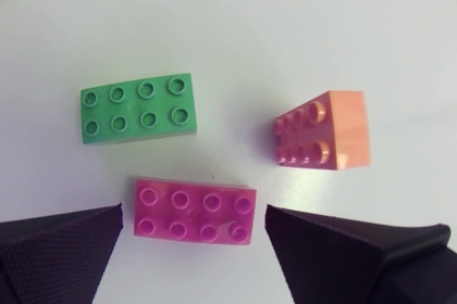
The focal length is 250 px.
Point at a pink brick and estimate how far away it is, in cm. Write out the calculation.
Position in the image: (194, 206)
Edge pixels: (134, 207), (253, 217)
Size in pixels = sqrt((253 - 134)^2 + (217 - 207)^2) = 119 px
Actual size ≈ 6.3 cm
Depth = focal length * actual size / size in pixels = 250 * 6.3 / 119 = 13.2 cm
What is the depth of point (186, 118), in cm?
12.5
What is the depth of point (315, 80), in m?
0.149
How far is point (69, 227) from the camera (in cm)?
6.8
